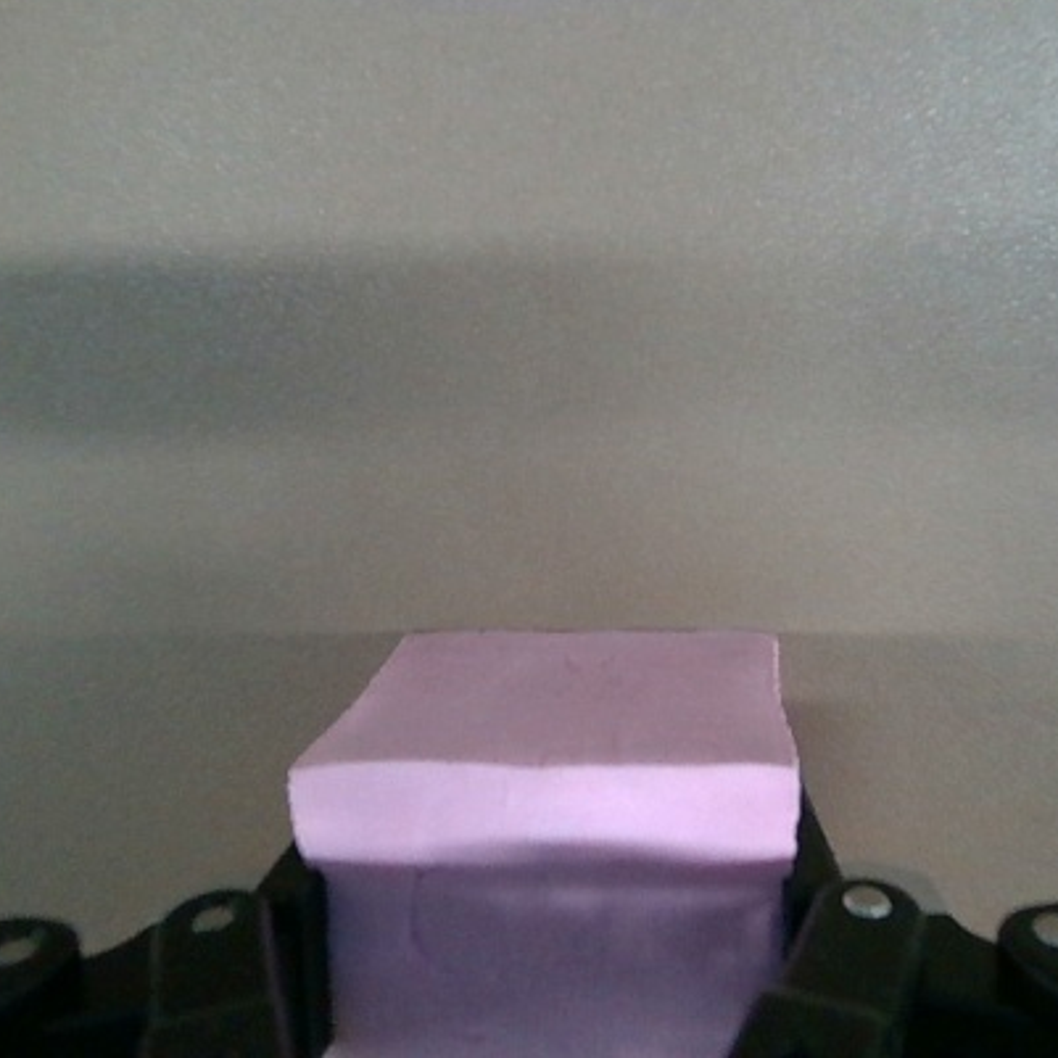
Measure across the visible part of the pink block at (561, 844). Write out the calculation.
Physical span ≈ 5.8 cm
Endpoints: (299, 844), (792, 844)
Span in the image = 792 - 299 = 493 px
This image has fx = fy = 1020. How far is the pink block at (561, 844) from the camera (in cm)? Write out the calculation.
Distance = focal length * physical span / span in the image = 1020 * 5.8 / 493 = 12.0 cm
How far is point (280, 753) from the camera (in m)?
0.182
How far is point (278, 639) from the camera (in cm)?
17.8
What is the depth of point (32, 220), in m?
0.168
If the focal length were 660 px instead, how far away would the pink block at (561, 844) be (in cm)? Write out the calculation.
Distance = focal length * physical span / span in the image = 660 * 5.8 / 493 = 7.8 cm
